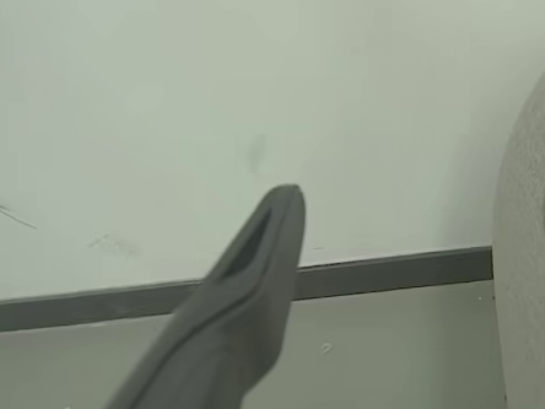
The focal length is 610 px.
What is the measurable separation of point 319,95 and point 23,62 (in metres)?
0.221

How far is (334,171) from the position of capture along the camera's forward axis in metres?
0.514

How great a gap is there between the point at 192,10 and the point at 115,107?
0.113 meters

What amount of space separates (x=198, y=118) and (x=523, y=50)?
0.255 m

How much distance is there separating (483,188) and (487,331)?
0.454 feet

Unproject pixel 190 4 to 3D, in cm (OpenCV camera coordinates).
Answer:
(-5.4, -13.8, 42.9)

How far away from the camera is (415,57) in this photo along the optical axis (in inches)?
16.65

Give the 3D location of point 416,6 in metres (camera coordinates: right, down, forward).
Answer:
(0.096, -0.134, 0.396)

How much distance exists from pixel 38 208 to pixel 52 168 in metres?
0.059

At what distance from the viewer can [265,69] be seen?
455 millimetres

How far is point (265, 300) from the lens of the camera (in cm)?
8.7

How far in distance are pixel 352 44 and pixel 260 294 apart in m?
0.367

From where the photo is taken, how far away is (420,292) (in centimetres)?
59.7

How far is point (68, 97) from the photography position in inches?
19.95

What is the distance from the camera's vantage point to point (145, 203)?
579mm

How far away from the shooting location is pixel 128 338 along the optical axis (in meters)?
0.681

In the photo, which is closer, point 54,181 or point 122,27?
point 122,27

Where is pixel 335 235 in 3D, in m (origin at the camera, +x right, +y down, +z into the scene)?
(0.060, 0.028, 0.570)

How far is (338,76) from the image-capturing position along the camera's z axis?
0.448m
